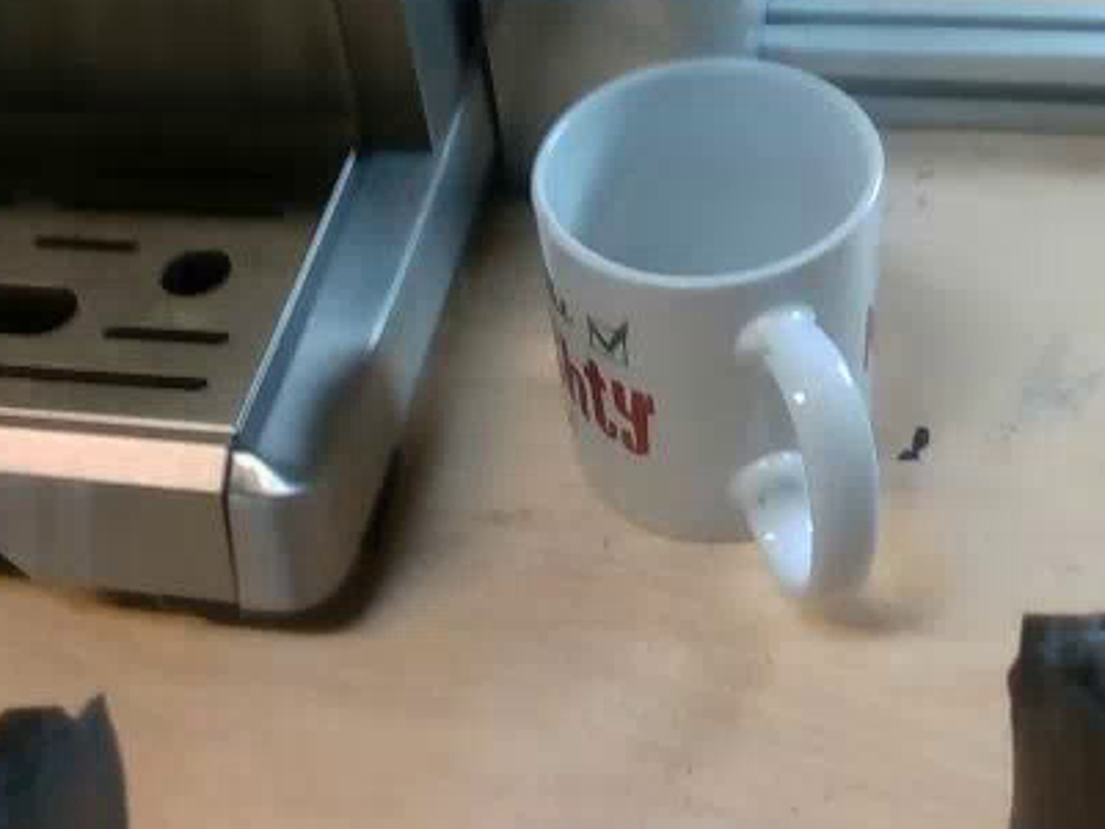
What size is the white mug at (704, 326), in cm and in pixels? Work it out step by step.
Actual size: about 12.2 cm
Endpoints: (699, 540), (711, 56)
Size in pixels = sqrt((711 - 699)^2 + (540 - 56)^2) = 484 px
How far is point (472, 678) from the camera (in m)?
0.414
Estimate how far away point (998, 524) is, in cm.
42.7
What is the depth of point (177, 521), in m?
0.404
